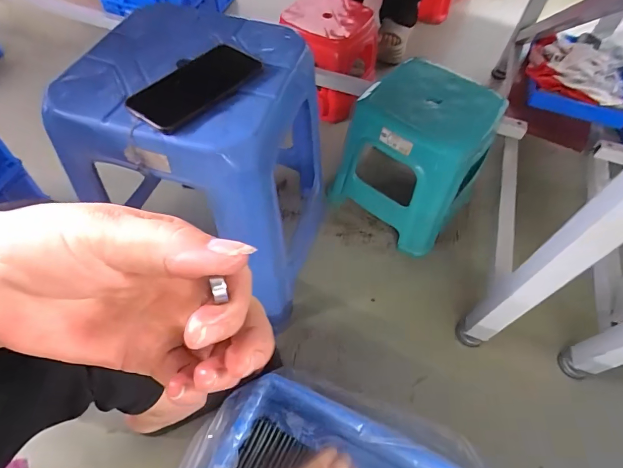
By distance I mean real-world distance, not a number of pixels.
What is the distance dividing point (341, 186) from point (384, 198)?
4.06 inches

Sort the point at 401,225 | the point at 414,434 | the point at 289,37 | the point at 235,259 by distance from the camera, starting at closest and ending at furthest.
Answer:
the point at 235,259 < the point at 289,37 < the point at 414,434 < the point at 401,225

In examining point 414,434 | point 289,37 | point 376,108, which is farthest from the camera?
point 376,108

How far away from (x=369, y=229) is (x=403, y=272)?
125 millimetres

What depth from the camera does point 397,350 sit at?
0.714 meters

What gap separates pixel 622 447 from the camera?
0.602 m

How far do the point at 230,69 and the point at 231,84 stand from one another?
2.6 cm

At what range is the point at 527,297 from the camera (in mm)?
552

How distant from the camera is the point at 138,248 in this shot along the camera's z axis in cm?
14.5

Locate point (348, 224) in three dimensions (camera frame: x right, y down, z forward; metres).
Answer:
(0.086, -0.023, 0.861)

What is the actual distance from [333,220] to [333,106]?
1.174ft

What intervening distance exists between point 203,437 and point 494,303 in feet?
1.635

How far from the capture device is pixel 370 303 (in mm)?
774

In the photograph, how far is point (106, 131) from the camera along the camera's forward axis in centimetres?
42.8

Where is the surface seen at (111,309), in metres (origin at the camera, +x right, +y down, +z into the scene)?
(-0.097, 0.037, 0.181)

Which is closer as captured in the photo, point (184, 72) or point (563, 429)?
point (184, 72)

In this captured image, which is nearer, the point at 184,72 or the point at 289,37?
the point at 184,72

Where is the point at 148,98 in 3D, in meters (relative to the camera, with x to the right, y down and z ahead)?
(-0.188, -0.157, 0.431)

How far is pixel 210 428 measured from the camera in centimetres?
55.0

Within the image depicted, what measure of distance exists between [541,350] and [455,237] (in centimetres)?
27.8

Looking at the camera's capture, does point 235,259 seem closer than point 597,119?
Yes

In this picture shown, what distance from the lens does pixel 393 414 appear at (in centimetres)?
61.7

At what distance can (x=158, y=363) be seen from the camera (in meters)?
0.193
